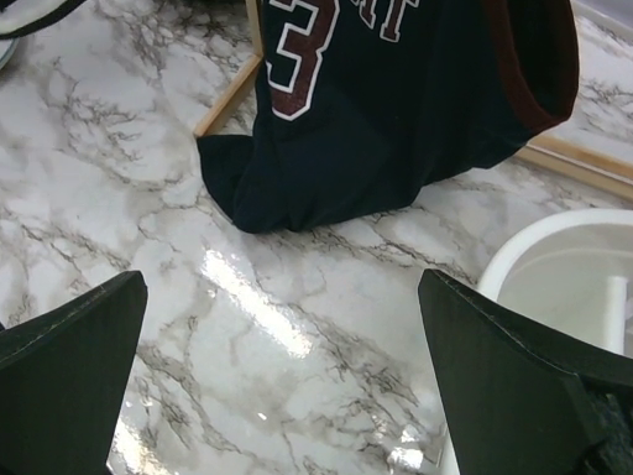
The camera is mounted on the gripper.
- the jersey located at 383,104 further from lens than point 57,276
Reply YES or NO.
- NO
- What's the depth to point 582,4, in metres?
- 0.603 m
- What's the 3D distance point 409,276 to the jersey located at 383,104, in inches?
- 6.2 in
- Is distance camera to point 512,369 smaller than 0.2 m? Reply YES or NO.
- YES
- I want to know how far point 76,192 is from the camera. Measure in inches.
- 19.3 in
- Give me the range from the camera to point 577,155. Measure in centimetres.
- 45.9 cm
